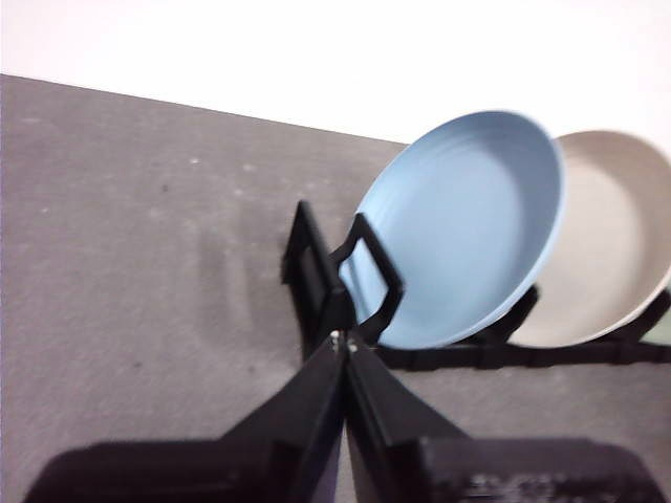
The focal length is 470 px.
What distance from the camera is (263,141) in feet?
2.259

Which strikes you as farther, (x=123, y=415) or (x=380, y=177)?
(x=380, y=177)

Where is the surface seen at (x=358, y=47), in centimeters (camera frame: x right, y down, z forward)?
(2.3, -31.9, 74.5)

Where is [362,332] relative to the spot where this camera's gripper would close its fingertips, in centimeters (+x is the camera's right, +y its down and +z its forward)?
(1.4, 3.3, 21.9)

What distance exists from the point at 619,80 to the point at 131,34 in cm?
82.8

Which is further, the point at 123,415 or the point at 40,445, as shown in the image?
the point at 123,415

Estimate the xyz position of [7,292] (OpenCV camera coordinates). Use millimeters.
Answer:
(-232, 28, 330)

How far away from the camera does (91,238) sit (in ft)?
1.323

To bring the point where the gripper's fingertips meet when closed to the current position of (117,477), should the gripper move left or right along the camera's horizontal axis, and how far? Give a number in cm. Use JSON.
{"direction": "left", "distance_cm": 2.4}

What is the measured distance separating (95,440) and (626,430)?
1.247 ft

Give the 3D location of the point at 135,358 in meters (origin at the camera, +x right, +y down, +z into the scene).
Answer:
(-0.135, 0.070, 0.312)

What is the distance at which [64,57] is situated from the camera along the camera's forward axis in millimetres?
662

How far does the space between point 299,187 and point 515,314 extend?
0.314m

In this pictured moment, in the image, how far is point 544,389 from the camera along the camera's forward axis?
396mm

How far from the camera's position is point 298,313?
0.390 meters

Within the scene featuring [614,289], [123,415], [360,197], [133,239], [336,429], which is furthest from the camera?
[360,197]

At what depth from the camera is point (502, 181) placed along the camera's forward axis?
1.201 feet

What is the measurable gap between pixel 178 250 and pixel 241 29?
1.388 ft

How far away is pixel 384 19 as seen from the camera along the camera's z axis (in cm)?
72.7

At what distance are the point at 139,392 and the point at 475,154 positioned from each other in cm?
30.4

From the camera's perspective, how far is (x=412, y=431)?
0.080 m

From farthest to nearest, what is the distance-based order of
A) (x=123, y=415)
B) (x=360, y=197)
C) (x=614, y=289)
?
1. (x=360, y=197)
2. (x=614, y=289)
3. (x=123, y=415)

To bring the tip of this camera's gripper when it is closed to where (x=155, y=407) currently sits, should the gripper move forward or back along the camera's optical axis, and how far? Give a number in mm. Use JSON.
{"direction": "forward", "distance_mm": 155}

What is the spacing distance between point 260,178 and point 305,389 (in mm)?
515

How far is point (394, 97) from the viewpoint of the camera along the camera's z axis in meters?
0.808

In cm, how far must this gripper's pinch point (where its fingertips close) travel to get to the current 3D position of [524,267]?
21.2
